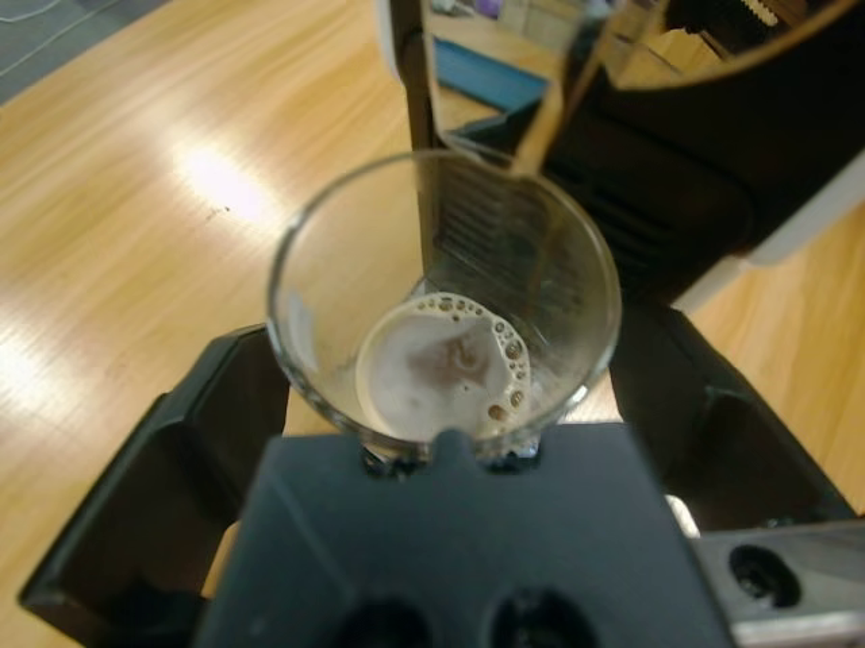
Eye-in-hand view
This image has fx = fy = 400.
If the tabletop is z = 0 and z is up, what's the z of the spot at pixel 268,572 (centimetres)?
approximately 13 centimeters
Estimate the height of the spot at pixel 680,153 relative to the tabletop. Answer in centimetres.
approximately 13 centimeters
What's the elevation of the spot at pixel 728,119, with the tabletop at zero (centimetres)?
approximately 13 centimeters
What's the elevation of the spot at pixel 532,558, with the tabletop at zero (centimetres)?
approximately 13 centimeters
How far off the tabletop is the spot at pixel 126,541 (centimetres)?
approximately 11 centimeters
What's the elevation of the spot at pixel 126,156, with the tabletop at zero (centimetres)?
approximately 0 centimeters
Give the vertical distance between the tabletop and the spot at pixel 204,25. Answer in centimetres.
approximately 0 centimeters
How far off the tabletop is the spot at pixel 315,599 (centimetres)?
approximately 13 centimeters
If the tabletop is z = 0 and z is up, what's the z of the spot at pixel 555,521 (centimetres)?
approximately 13 centimeters
